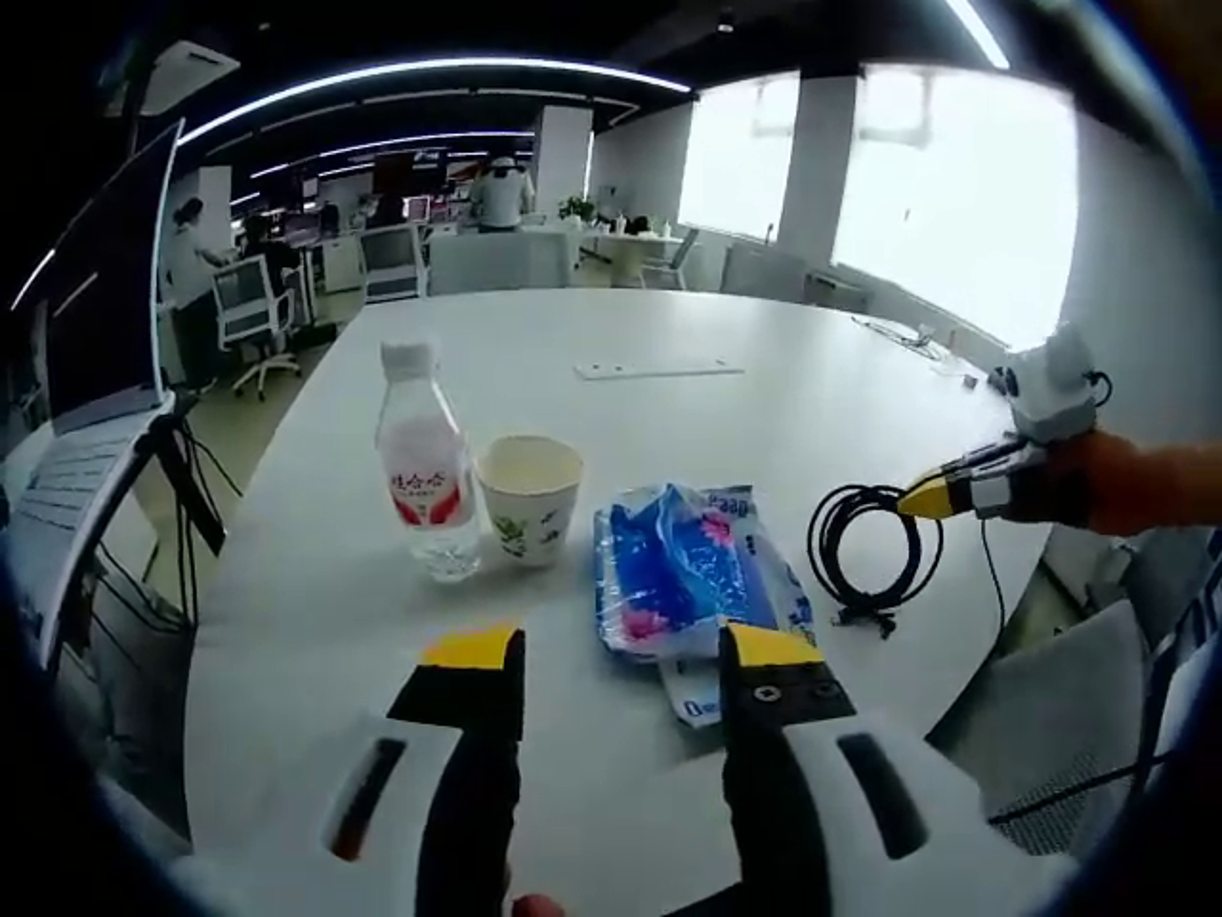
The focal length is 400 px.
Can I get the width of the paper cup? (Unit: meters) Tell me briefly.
roughly 0.059 m
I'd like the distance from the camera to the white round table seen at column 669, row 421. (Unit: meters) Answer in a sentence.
I'd say 0.494 m.
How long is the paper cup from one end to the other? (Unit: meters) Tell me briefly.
0.095 m or so.
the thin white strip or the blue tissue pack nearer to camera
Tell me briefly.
Going with the blue tissue pack.
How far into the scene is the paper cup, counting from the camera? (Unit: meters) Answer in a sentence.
It's roughly 0.243 m from the lens.
